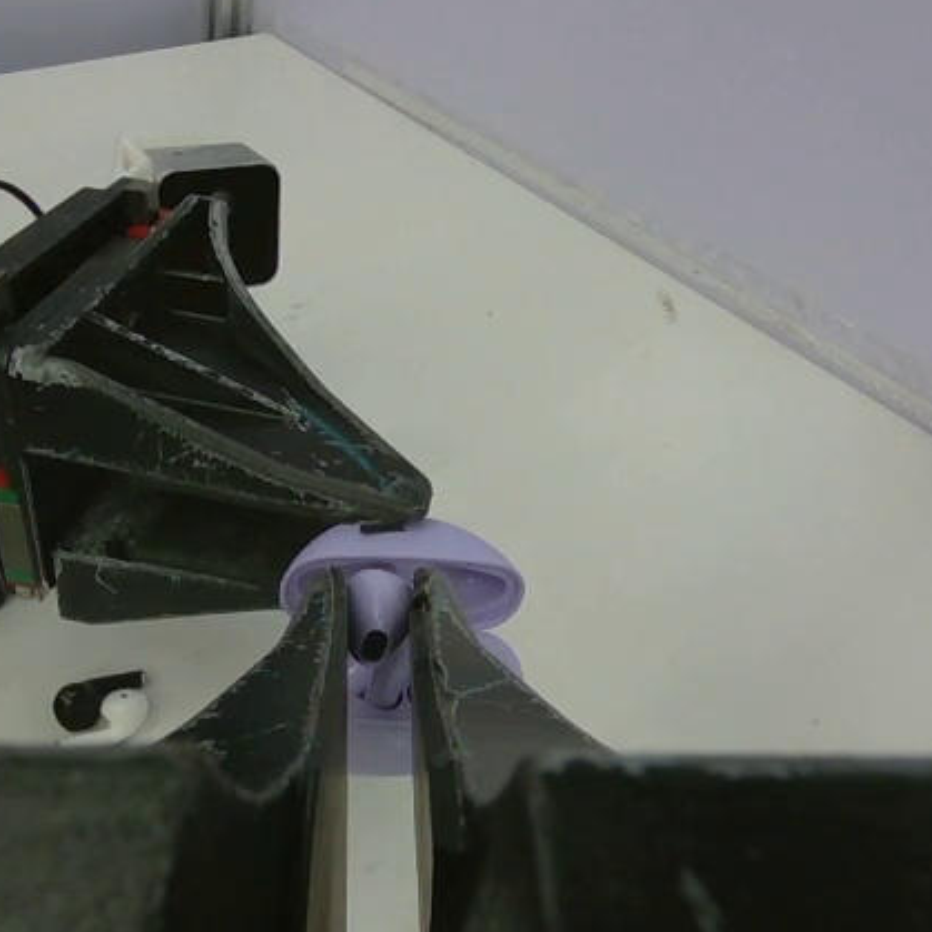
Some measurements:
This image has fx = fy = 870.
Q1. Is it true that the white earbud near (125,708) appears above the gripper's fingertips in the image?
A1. No.

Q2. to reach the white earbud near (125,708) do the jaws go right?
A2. no

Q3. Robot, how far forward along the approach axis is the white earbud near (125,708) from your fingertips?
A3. Roughly 0.047 m.

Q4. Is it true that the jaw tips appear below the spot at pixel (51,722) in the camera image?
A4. No.

